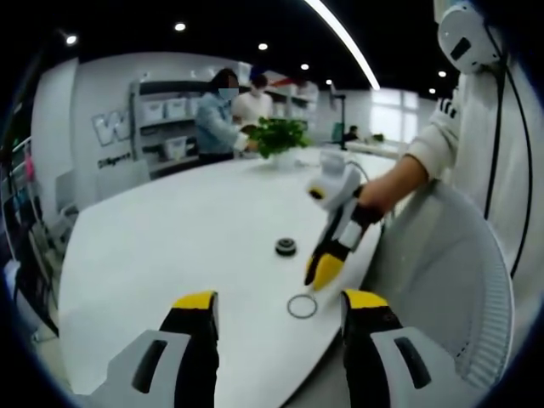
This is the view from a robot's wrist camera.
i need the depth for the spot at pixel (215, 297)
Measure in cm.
9.9
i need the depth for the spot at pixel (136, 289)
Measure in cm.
23.6
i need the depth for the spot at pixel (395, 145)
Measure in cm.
392.1
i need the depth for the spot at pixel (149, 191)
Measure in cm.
76.1
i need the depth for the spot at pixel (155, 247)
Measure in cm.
35.8
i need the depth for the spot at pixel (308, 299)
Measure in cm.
24.9
